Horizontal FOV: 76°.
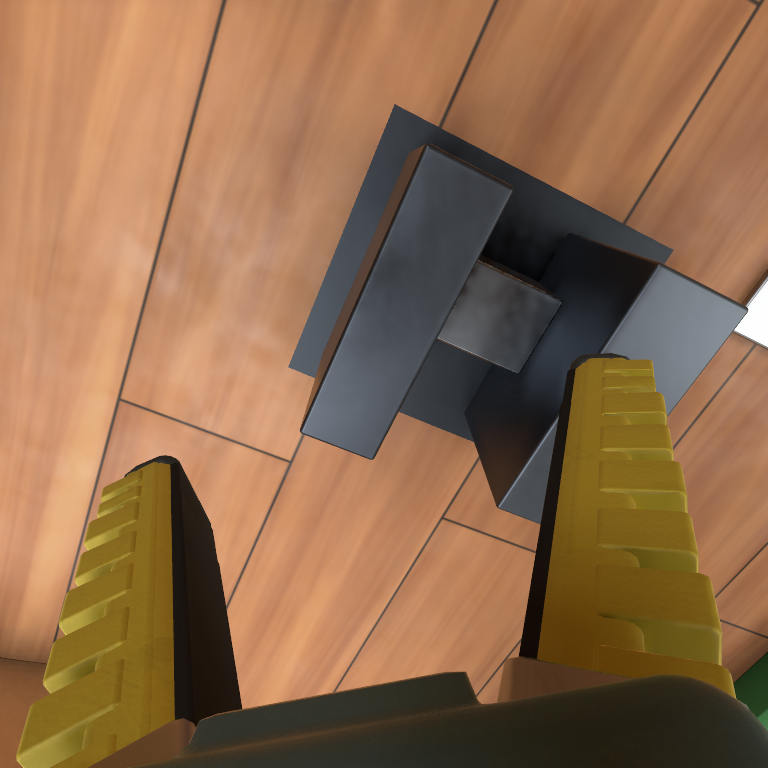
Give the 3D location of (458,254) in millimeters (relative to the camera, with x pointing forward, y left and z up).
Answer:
(205, -31, 54)

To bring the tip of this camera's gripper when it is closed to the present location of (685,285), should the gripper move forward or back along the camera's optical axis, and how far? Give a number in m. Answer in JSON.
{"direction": "forward", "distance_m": 0.072}

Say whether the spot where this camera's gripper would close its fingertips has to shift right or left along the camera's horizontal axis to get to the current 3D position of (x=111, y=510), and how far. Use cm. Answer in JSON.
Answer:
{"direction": "left", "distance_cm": 6.3}

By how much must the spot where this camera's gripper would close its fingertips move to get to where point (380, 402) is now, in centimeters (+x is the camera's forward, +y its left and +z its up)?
(9.3, 0.0, 1.0)

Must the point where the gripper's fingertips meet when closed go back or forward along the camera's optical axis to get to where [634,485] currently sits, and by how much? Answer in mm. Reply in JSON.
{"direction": "back", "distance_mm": 61}

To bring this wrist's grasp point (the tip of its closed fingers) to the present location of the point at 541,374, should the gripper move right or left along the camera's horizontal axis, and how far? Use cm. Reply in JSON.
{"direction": "right", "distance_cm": 8.7}

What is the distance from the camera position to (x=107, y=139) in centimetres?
28.5

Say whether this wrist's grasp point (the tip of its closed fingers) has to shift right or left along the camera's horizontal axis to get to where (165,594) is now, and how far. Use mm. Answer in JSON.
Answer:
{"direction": "left", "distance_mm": 37}

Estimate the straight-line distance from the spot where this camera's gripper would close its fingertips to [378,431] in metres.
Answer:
0.099

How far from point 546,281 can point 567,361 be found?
82 millimetres

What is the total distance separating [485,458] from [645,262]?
135mm

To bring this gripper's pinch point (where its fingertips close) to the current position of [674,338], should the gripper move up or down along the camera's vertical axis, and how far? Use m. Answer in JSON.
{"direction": "up", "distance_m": 0.039}

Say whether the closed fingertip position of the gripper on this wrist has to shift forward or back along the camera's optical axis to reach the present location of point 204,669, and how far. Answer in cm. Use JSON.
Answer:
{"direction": "back", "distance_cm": 6.1}

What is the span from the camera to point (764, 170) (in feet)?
0.968

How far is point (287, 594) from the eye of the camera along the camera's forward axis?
428 mm

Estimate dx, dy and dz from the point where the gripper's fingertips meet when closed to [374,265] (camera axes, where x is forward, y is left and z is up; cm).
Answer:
(6.8, 0.2, 6.9)

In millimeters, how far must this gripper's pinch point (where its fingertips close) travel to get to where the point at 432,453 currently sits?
239

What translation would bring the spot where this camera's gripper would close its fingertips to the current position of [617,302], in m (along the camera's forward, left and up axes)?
(0.086, -0.109, 0.056)

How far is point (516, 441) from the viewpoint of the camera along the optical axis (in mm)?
265
